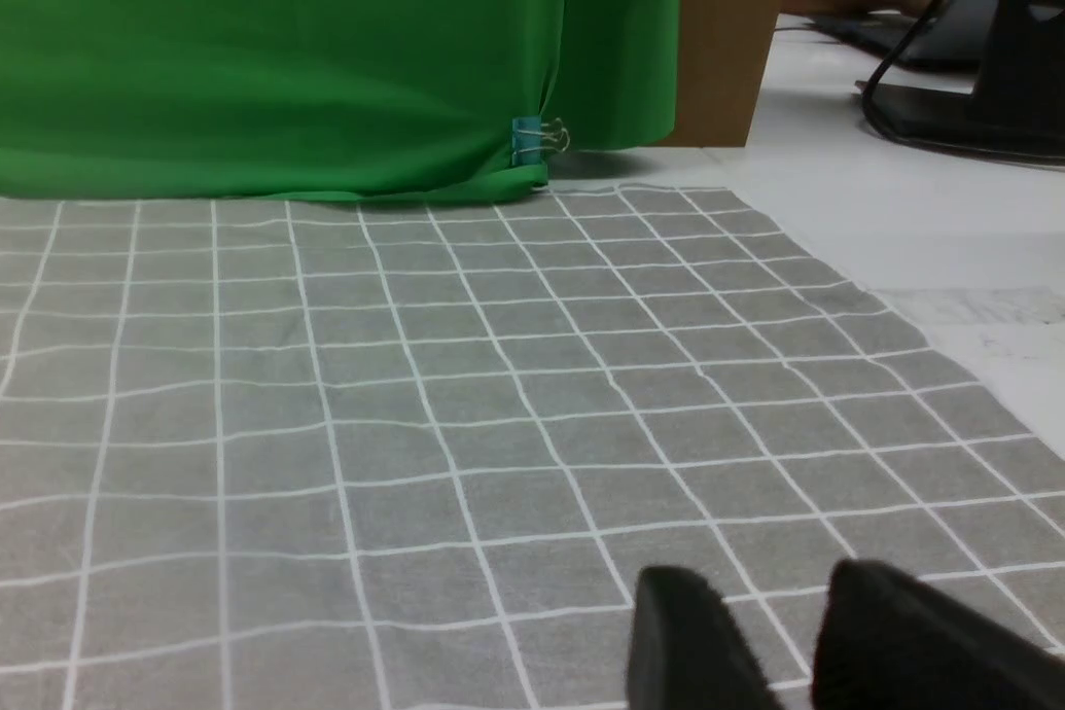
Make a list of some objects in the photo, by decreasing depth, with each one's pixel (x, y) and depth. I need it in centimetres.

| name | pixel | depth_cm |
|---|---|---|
| black plastic stand | [1015, 108] | 70.6 |
| brown cardboard box | [724, 44] | 64.1 |
| metal binder clip | [532, 137] | 58.2 |

